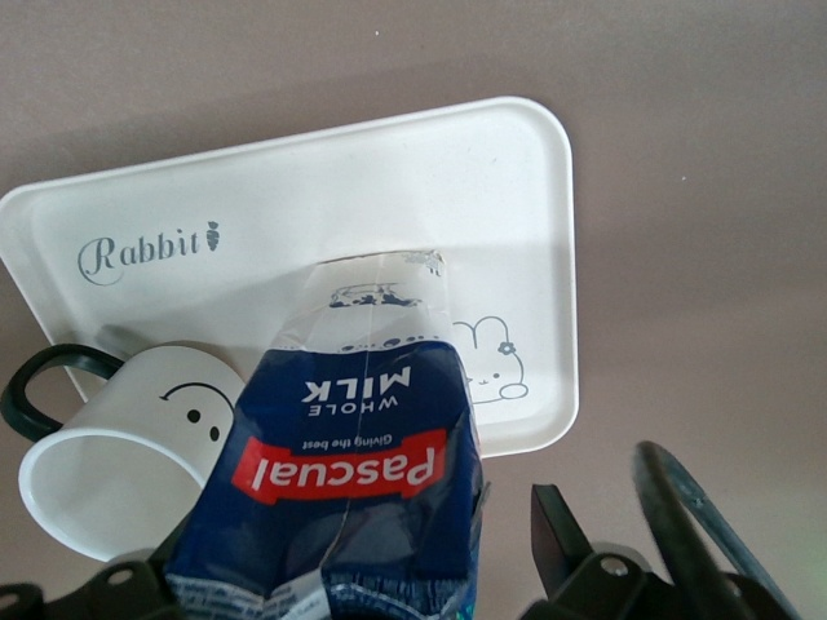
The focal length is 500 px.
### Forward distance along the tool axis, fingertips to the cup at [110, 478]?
about 4.6 inches

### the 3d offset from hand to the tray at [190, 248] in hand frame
left: 4.5 inches, up: 3.2 inches, forward: 4.9 inches

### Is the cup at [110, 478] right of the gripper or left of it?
left

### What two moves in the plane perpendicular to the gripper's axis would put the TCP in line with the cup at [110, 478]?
left: 6.4 inches, down: 1.9 inches

